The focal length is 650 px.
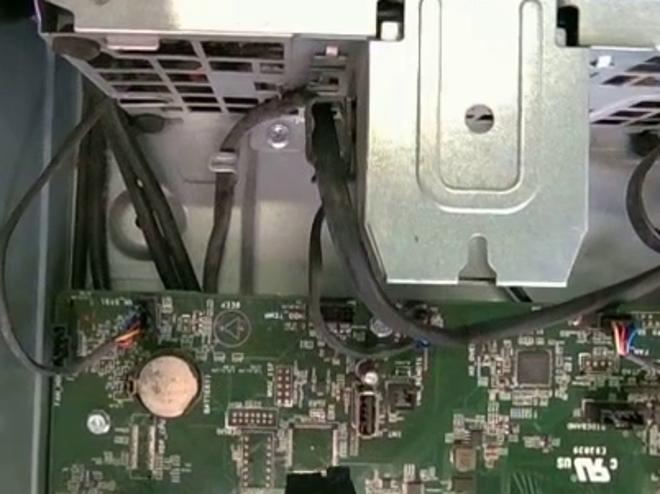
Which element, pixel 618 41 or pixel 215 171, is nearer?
pixel 618 41

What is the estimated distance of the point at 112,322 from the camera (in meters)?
0.215

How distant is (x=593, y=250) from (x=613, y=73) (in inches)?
3.53

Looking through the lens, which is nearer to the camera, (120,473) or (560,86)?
(560,86)

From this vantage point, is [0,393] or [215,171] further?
[215,171]

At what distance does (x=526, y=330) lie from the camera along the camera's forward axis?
21.8 centimetres

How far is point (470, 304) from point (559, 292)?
3.7 cm

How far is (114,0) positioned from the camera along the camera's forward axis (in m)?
0.138

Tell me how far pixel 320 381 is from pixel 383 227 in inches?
3.76

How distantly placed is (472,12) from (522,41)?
1.3 centimetres

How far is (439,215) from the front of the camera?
141 millimetres

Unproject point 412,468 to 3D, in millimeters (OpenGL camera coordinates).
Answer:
(28, -74, -223)

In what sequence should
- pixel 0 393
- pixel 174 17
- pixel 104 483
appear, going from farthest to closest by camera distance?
pixel 104 483
pixel 0 393
pixel 174 17

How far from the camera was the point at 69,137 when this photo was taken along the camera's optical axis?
19.7cm

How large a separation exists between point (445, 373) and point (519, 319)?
0.100 ft

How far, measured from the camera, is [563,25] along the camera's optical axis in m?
0.149

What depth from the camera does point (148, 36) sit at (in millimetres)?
141

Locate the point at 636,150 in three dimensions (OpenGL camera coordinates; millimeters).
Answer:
(112, 36, -246)

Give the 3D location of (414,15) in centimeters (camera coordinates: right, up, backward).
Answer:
(1.8, 5.0, -14.1)

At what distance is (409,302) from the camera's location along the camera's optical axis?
0.222 metres

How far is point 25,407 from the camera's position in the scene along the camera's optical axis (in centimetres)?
20.0

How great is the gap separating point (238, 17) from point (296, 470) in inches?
5.84

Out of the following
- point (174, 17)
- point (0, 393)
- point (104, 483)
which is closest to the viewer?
point (174, 17)
